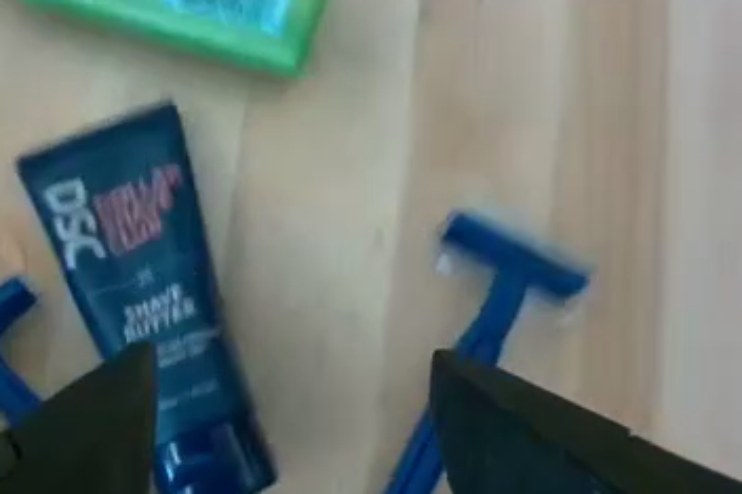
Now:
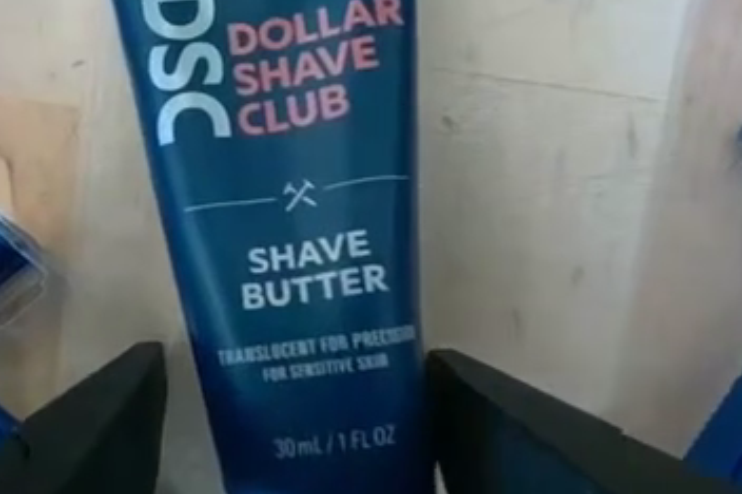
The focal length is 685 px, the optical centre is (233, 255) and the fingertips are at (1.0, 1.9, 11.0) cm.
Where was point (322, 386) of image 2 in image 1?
[174, 367]
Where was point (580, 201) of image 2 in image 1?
[353, 272]
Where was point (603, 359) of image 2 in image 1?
[374, 361]
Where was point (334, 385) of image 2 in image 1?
[179, 366]
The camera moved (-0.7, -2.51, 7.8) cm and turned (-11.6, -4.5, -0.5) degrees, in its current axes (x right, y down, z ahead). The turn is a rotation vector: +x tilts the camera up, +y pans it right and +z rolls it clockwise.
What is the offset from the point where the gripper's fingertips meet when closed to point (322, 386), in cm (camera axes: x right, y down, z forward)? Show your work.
Match in image 1: (174, 367)
Lens distortion: small
With the camera's turn undone = (174, 367) rotated by (11.6, 4.5, 0.5) degrees = (228, 227)
Shift in y = 227 - 386 = -159 px
Pixels from centre = 227 - 255 = -28 px
Depth = (focal length * move down - pixels from centre * move ahead) / shift = (685 * (-2.51) - (-28) * 7.8) / (-159) = (-1719.35 - (-218.4)) / (-159) = -1500.95 / (-159) = 9.4 cm
Right of the camera = (x - centre x) * depth / focal length = (322 - 233) * 9.4 / 685 = 1.2 cm
Down from the camera = (y - centre y) * depth / focal length = (386 - 255) * 9.4 / 685 = 1.8 cm
From the fingertips = (right, down, depth) - fingertips = (1.2, 1.8, 9.4) - (1.0, 1.9, 11.0) = (0.2, -0.1, -1.6) cm
Between the fingers? yes
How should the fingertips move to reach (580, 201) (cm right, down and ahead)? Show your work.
Match in image 1: (353, 272)
Lens distortion: small
With the camera's turn undone = (353, 272) rotated by (11.6, 4.5, 0.5) degrees = (412, 132)
Shift in x = 412 - 580 = -168 px
Pixels from centre = 412 - 233 = 179 px
Depth = (focal length * move right - pixels from centre * move ahead) / shift = (685 * (-0.7) - 179 * 7.8) / (-168) = (-479.5 - 1396.2) / (-168) = -1875.7 / (-168) = 11.2 cm
Right of the camera = (x - centre x) * depth / focal length = (580 - 233) * 11.2 / 685 = 5.7 cm
Down from the camera = (y - centre y) * depth / focal length = (201 - 255) * 11.2 / 685 = -0.9 cm
From the fingertips = (right, down, depth) - fingertips = (5.7, -0.9, 11.2) - (1.0, 1.9, 11.0) = (4.7, -2.8, 0.2) cm
Between the fingers? no
